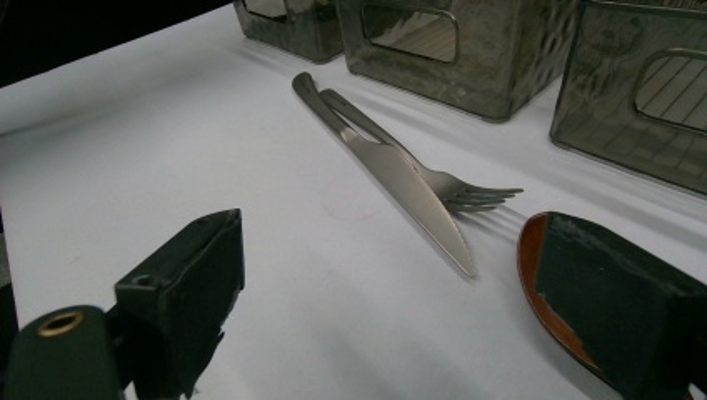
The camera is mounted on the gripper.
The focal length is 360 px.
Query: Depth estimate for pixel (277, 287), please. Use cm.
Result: 16.8
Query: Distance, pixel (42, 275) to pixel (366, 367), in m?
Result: 0.191
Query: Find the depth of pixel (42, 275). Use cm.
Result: 20.1
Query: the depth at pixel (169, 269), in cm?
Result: 6.6
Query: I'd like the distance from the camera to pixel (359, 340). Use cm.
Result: 14.4
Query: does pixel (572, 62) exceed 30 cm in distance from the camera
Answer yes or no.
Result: No
